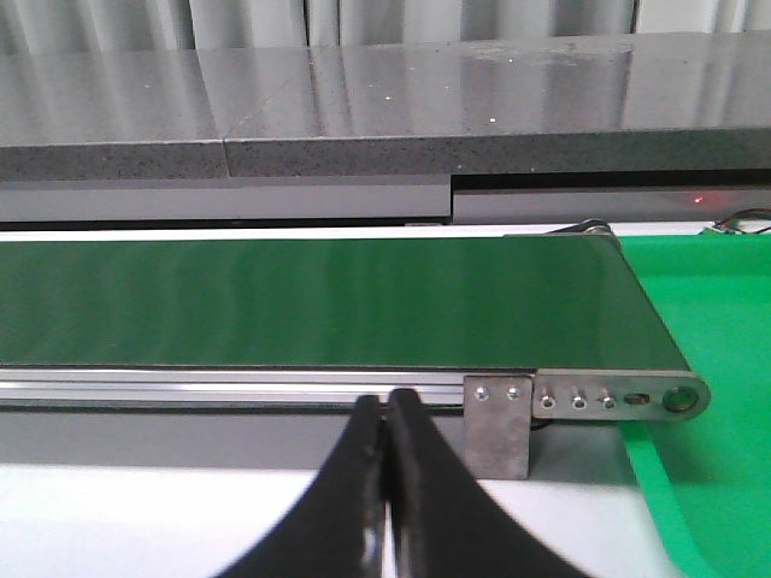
In the wrist camera view, aligning the jaws with the green tray located at (x=702, y=469) takes a move of 17 cm right and 14 cm down.
Seen from the camera, the green tray located at (x=702, y=469) lies at a depth of 32 cm.
